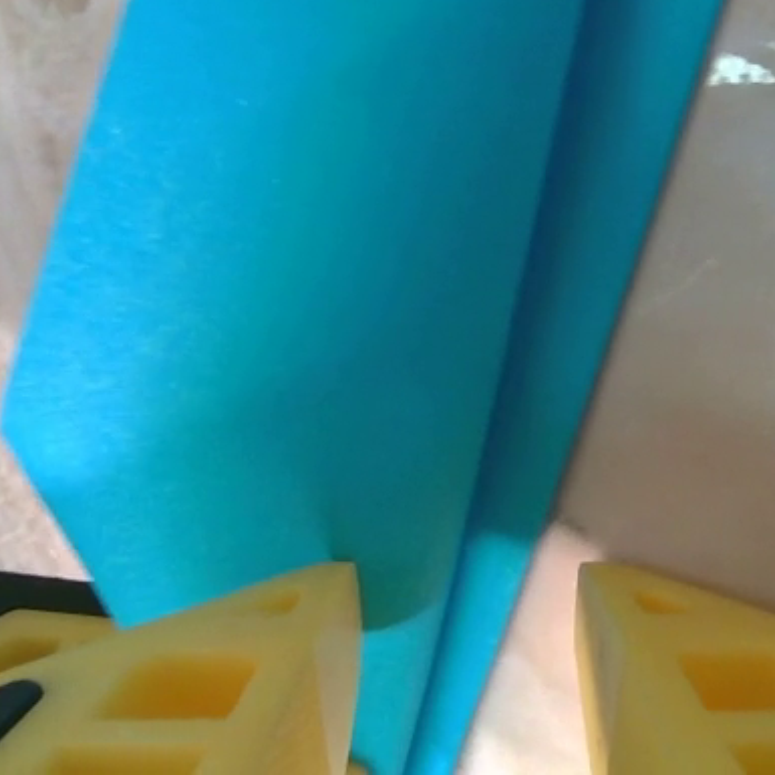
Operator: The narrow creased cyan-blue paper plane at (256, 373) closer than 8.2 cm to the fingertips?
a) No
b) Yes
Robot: b
